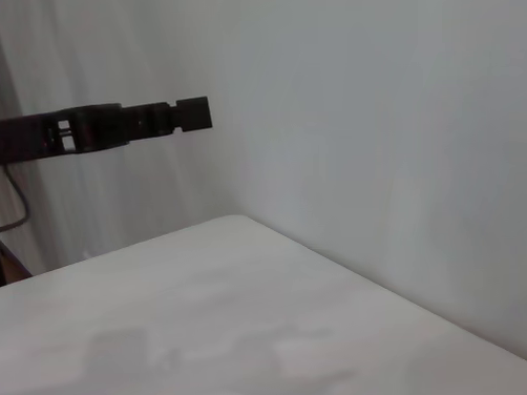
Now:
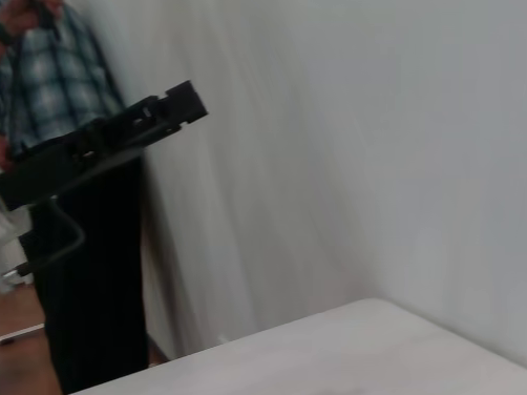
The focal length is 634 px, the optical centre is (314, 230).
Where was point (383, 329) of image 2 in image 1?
[242, 246]
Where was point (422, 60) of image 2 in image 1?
out of view
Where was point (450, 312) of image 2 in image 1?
[307, 229]
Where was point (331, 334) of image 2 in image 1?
[188, 252]
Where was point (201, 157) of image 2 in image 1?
[51, 59]
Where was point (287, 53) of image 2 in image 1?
out of view
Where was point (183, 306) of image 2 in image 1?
[43, 221]
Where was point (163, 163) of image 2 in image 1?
[11, 64]
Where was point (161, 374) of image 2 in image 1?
[0, 297]
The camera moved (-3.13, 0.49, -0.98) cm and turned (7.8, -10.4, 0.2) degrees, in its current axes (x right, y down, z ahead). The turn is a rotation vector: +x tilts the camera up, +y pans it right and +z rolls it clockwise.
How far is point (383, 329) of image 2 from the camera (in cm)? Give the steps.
In image 1: (242, 246)
Lens distortion: small
Corrected for the turn = (242, 246) rotated by (-7.8, 10.4, -0.2) degrees = (358, 333)
Disparity in x = 358 − 383 = -25 px
Pixels from centre = 358 − 314 = 44 px
Depth = (focal length × move right − pixels from centre × move ahead) ÷ disparity = (634 × (-3.13) − 44 × (-0.98)) ÷ (-25) = (-1984.42 − (-43.12)) ÷ (-25) = -1941.3 ÷ (-25) = 77.7 cm
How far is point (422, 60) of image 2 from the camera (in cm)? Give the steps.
In image 1: out of view, so can't triangulate
Depth ≈ 67.2 cm
